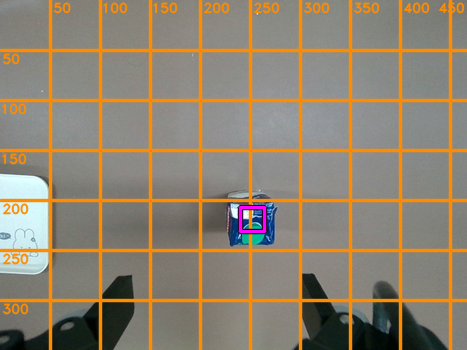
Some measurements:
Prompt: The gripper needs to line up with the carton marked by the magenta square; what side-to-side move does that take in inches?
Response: right 1.5

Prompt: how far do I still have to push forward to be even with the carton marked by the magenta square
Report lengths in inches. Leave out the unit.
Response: 9.7

